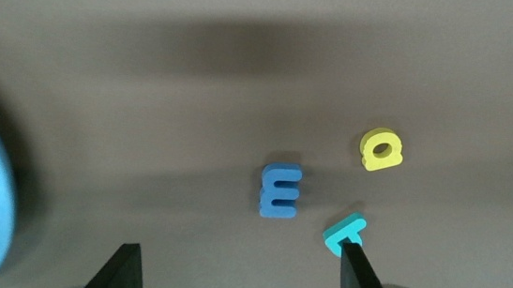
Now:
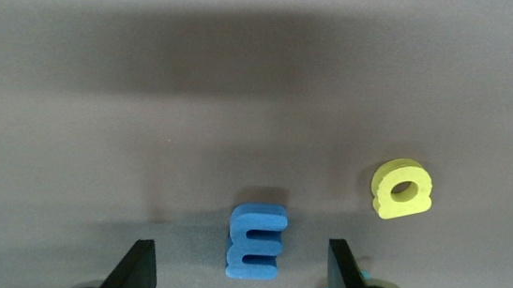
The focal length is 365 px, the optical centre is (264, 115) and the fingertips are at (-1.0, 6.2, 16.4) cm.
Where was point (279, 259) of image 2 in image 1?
[297, 202]
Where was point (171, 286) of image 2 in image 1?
[220, 225]
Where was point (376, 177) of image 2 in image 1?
[363, 141]
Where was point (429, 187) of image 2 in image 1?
[399, 146]
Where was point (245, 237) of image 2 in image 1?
[272, 186]
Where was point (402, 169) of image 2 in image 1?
[380, 134]
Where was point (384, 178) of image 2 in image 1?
[367, 141]
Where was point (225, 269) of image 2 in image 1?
[259, 210]
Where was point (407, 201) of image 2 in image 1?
[385, 157]
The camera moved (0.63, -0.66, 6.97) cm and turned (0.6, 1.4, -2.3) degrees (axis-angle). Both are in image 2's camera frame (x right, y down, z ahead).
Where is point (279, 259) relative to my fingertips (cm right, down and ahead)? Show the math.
Same point in image 1: (297, 202)
Lens distortion: small
Corrected for the turn = (297, 202) rotated by (-0.6, -1.4, 2.3) degrees = (285, 207)
Disparity in y = 207 - 259 = -52 px
Pixels from centre = 207 - 115 = 92 px
Depth = (focal length * move down - pixels from centre * move ahead) / disparity = (365 * (-0.66) - 92 * 6.97) / (-52) = (-240.9 - 641.24) / (-52) = -882.14 / (-52) = 17.0 cm
Right of the camera = (x - centre x) * depth / focal length = (279 - 264) * 17.0 / 365 = 0.7 cm
Down from the camera = (y - centre y) * depth / focal length = (259 - 115) * 17.0 / 365 = 6.7 cm
From the fingertips = (right, down, depth) - fingertips = (0.7, 6.7, 17.0) - (-1.0, 6.2, 16.4) = (1.7, 0.5, 0.6) cm
If I closed now, would that point be between the fingertips? maybe
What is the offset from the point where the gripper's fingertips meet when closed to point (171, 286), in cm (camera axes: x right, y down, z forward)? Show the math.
Same point in image 1: (220, 225)
Lens distortion: small
Corrected for the turn = (220, 225) rotated by (-0.6, -1.4, 2.3) degrees = (206, 228)
Disparity in y = 228 - 286 = -58 px
Pixels from centre = 228 - 115 = 113 px
Depth = (focal length * move down - pixels from centre * move ahead) / disparity = (365 * (-0.66) - 113 * 6.97) / (-58) = (-240.9 - 787.61) / (-58) = -1028.51 / (-58) = 17.7 cm
Right of the camera = (x - centre x) * depth / focal length = (171 - 264) * 17.7 / 365 = -4.5 cm
Down from the camera = (y - centre y) * depth / focal length = (286 - 115) * 17.7 / 365 = 8.3 cm
From the fingertips = (right, down, depth) - fingertips = (-4.5, 8.3, 17.7) - (-1.0, 6.2, 16.4) = (-3.5, 2.1, 1.3) cm
If I closed now, would that point be between the fingertips? no
